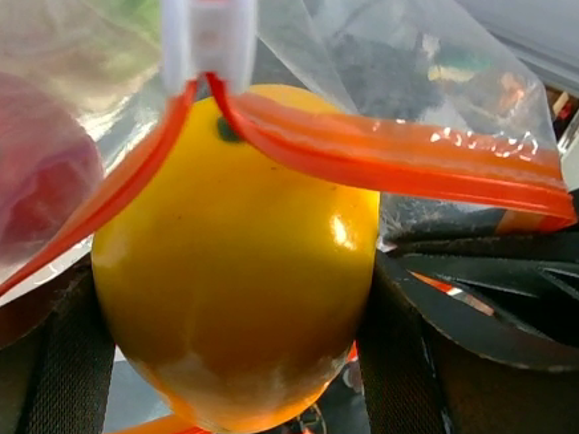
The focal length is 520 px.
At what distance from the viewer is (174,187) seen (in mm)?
96

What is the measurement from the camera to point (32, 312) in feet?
0.29

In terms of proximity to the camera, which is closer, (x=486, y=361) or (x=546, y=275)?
(x=486, y=361)

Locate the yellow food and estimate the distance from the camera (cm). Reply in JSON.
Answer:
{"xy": [233, 258], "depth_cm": 9.6}

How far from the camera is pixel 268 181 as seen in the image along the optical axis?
0.10 meters

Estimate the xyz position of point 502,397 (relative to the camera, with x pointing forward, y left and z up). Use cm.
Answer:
(6.5, -2.5, -2.1)

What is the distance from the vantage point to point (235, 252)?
0.316 feet

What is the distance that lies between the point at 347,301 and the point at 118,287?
4.6cm

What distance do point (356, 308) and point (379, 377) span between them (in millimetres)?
20

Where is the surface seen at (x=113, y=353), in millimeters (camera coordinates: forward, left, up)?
(129, 44, -34)

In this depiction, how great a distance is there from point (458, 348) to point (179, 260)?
0.162ft

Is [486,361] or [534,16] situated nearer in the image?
[486,361]

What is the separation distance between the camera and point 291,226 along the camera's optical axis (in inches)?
3.85

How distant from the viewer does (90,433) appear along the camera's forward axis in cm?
11.2

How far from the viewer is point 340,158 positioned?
8.9 cm

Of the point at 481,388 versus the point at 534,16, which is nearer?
the point at 481,388

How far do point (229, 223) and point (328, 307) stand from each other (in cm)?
2.6

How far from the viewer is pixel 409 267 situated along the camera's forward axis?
0.495 feet
